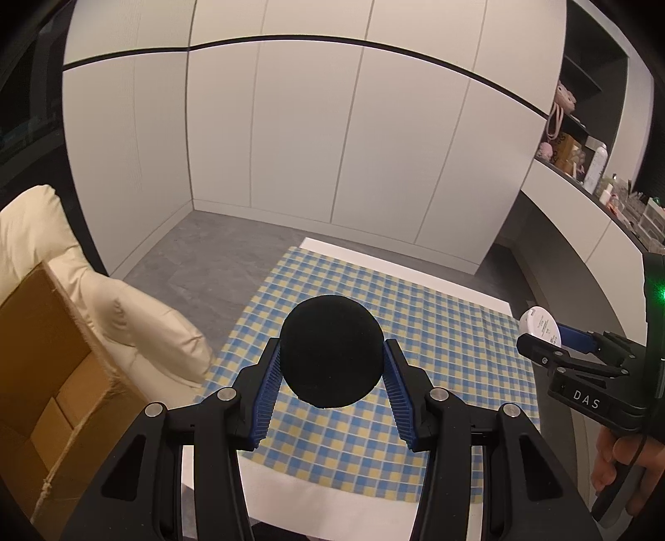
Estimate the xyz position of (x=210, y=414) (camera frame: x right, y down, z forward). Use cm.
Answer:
(-3.6, 4.0, 6.3)

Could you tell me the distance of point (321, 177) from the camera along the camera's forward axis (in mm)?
1185

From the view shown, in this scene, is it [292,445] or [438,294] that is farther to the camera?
[438,294]

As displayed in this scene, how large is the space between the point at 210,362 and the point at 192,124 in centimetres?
134.4

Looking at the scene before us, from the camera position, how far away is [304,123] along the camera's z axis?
39.62 inches

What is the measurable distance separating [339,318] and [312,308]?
0.01m

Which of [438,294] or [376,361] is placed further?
[438,294]

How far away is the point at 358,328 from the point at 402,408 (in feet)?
0.14

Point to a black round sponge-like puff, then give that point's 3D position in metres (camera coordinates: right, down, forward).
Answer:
(331, 350), at (0.001, 0.029, 0.104)

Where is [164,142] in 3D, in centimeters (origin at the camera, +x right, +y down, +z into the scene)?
(-85.0, -70.9, 96.0)

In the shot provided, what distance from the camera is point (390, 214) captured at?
1.25 m

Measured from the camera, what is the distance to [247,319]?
15.89 inches

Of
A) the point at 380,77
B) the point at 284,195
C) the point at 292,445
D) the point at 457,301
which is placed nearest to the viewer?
the point at 292,445

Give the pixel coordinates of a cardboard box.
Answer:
[38, 375]

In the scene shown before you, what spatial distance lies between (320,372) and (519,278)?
76.82 inches

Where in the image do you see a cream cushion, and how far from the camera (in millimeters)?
(137, 329), 304 millimeters

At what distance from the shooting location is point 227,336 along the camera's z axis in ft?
2.89

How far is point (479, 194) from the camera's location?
1.05 metres

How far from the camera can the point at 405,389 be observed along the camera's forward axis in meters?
0.08

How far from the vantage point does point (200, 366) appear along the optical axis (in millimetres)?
322
